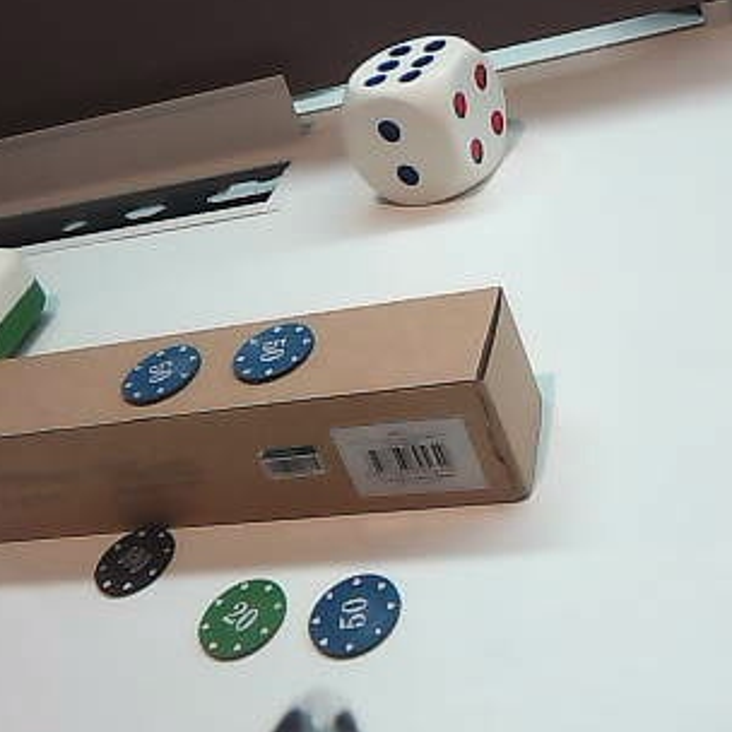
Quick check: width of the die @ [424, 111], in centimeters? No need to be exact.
11
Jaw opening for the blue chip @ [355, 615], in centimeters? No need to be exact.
4
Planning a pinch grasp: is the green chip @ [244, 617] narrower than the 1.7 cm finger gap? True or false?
false
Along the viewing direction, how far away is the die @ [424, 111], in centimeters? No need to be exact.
66
